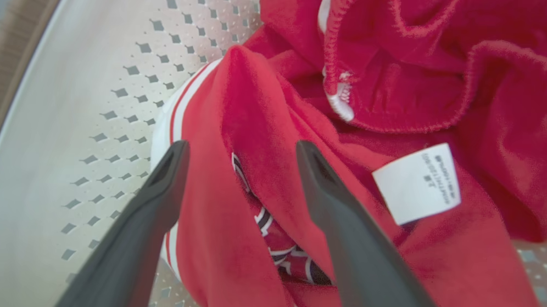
What would you say the width of the small white tag seen at 417,179 is? Give it in centimeters. Just the number. Answer: 3.1
What's the distance between the red fabric seen at 470,58 and the small white tag seen at 417,179? Give it in centimeters. Just the number. Answer: 6.2
